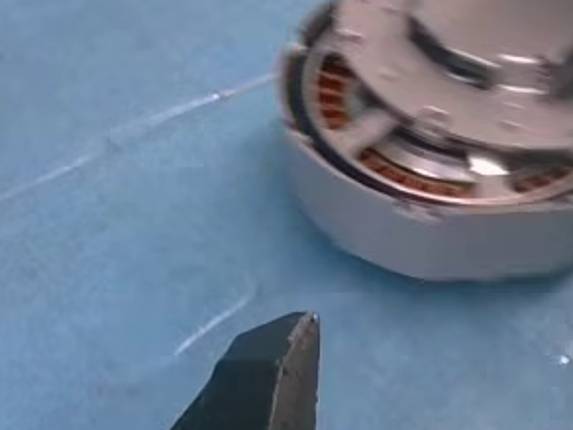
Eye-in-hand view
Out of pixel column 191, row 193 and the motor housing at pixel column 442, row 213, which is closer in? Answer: the motor housing at pixel column 442, row 213
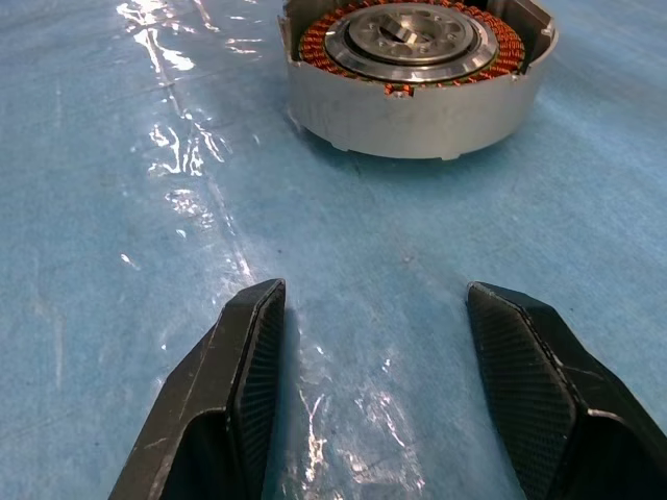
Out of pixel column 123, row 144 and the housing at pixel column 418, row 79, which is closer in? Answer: the housing at pixel column 418, row 79
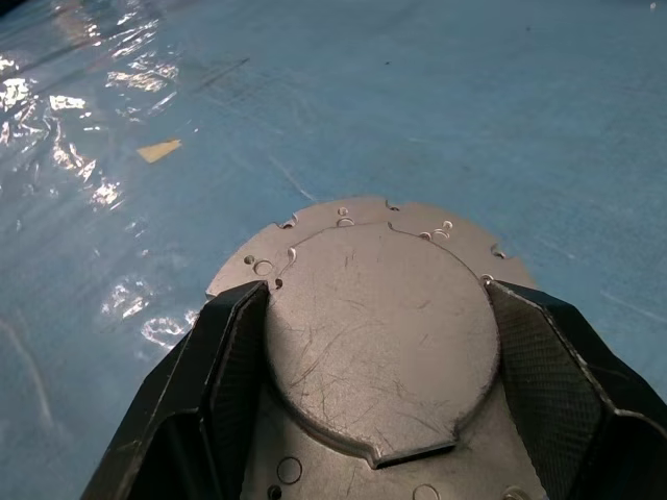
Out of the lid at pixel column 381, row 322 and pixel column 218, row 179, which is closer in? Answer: the lid at pixel column 381, row 322
